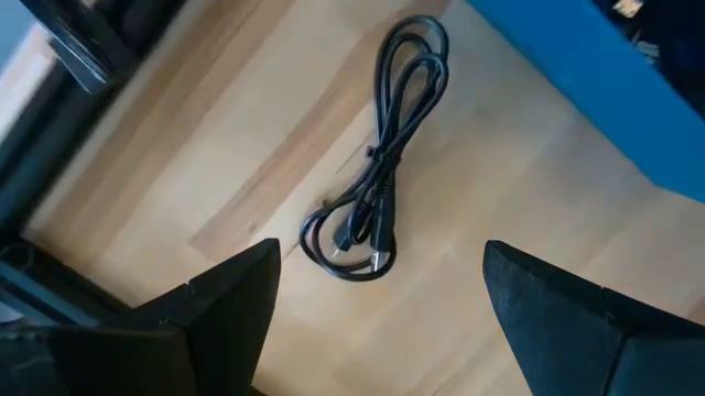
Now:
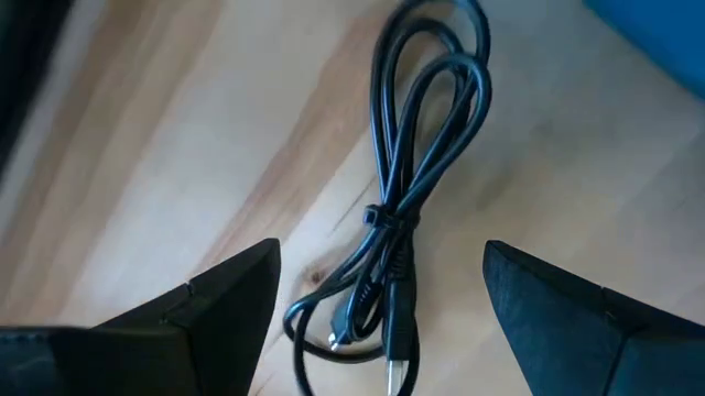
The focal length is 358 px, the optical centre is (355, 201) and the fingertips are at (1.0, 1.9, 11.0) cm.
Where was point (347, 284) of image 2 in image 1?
[350, 200]
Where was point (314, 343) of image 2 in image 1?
[322, 252]
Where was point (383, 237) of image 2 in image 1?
[377, 169]
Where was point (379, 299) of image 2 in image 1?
[371, 214]
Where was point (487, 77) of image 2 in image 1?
[446, 69]
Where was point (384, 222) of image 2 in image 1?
[379, 157]
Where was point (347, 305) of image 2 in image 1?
[348, 218]
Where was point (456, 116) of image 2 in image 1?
[427, 90]
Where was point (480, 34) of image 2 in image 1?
[443, 44]
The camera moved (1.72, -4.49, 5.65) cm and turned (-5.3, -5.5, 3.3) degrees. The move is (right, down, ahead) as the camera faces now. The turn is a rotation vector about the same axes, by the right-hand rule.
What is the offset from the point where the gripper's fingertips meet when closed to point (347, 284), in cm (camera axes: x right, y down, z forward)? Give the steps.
Same point in image 1: (350, 200)
Lens distortion: small
Without the rotation = (350, 200) rotated by (5.3, 5.5, -3.3) degrees = (383, 166)
Disparity in y = 166 − 284 = -118 px
Pixels from centre = 166 − 201 = -35 px
Depth = (focal length × move down − pixels from centre × move ahead) ÷ disparity = (358 × (-4.49) − (-35) × 5.65) ÷ (-118) = (-1607.42 − (-197.75)) ÷ (-118) = -1409.67 ÷ (-118) = 11.9 cm
Right of the camera = (x − centre x) × depth ÷ focal length = (347 − 355) × 11.9 ÷ 358 = -0.3 cm
Down from the camera = (y − centre y) × depth ÷ focal length = (284 − 201) × 11.9 ÷ 358 = 2.8 cm
Offset = (right, down, depth) − fingertips = (-0.3, 2.8, 11.9) − (1.0, 1.9, 11.0) = (-1.3, 0.9, 0.9) cm
If I closed now, would that point be between the fingertips? maybe
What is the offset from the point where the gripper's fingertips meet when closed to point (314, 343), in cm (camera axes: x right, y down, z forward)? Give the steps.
Same point in image 1: (322, 252)
Lens distortion: small
Without the rotation = (322, 252) rotated by (5.3, 5.5, -3.3) degrees = (359, 219)
Disparity in y = 219 − 343 = -124 px
Pixels from centre = 219 − 201 = 18 px
Depth = (focal length × move down − pixels from centre × move ahead) ÷ disparity = (358 × (-4.49) − 18 × 5.65) ÷ (-124) = (-1607.42 − 101.7) ÷ (-124) = -1709.12 ÷ (-124) = 13.8 cm
Right of the camera = (x − centre x) × depth ÷ focal length = (314 − 355) × 13.8 ÷ 358 = -1.6 cm
Down from the camera = (y − centre y) × depth ÷ focal length = (343 − 201) × 13.8 ÷ 358 = 5.5 cm
Offset = (right, down, depth) − fingertips = (-1.6, 5.5, 13.8) − (1.0, 1.9, 11.0) = (-2.6, 3.6, 2.8) cm
If I closed now, would that point be between the fingertips? no
